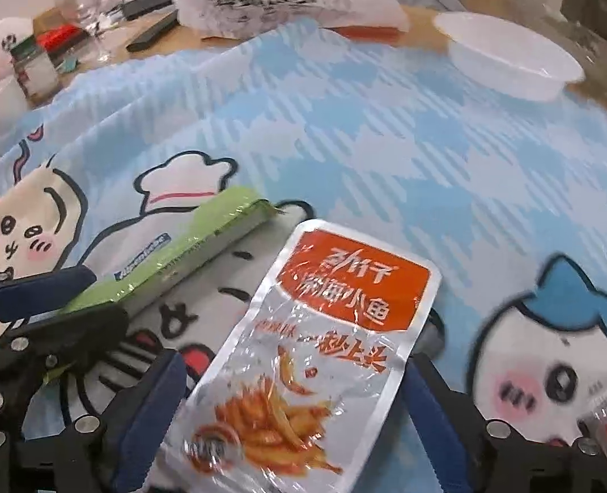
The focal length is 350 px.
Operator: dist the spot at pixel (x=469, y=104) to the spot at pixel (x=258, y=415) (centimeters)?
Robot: 24.2cm
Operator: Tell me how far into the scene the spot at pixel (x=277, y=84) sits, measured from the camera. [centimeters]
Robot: 25.2cm
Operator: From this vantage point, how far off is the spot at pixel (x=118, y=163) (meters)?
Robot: 0.210m
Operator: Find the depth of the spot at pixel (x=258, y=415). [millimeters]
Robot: 113mm
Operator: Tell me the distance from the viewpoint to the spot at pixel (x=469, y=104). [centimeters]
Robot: 22.2cm
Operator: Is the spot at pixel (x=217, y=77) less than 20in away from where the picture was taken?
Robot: yes
